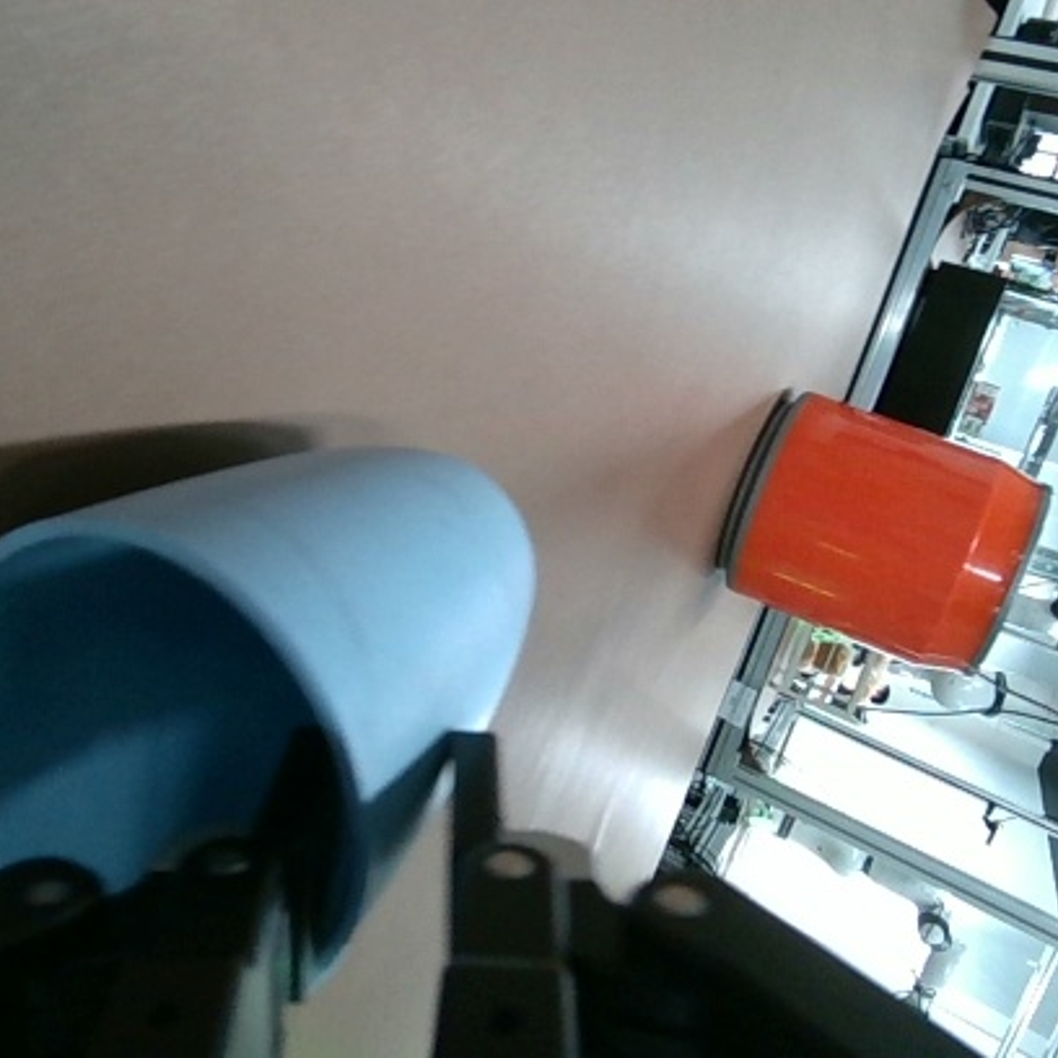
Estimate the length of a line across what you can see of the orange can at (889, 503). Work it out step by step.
Real span ≈ 16.7 cm
Edge pixels: (840, 628), (920, 429)
Apparent span = √((920 - 840)² + (628 - 429)²) = 214 px
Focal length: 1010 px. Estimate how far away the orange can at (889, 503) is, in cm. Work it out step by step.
Depth = focal length × real span / apparent span = 1010 × 16.7 / 214 = 78.8 cm
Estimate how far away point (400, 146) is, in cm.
21.9
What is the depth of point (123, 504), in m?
0.144
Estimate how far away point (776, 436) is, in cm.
79.1
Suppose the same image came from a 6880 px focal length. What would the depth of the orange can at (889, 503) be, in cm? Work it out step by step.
Depth = focal length × real span / apparent span = 6880 × 16.7 / 214 = 536.9 cm
